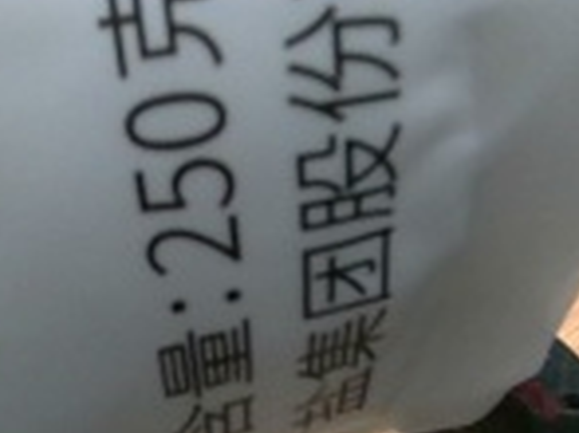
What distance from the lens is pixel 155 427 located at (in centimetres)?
5.7

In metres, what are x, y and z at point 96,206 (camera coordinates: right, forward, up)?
(-0.011, 0.048, 0.001)

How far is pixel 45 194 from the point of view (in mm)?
47

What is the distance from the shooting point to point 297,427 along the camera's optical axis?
63 mm

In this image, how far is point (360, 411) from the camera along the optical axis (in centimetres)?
6.5

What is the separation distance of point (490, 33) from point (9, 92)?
0.087 ft

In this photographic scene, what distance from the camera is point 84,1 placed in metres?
0.045

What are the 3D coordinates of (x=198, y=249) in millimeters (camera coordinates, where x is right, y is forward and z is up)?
(-5, 51, -2)

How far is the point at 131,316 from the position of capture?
51 millimetres

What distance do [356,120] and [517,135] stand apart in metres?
0.011

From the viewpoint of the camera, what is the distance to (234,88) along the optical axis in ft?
0.156

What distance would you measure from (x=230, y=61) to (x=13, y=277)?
0.058 ft

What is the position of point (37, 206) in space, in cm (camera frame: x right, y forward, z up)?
(-1.4, 4.7, 0.1)

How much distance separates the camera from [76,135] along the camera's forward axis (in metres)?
0.046

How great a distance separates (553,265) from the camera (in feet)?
0.209

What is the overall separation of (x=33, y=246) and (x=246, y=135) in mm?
14
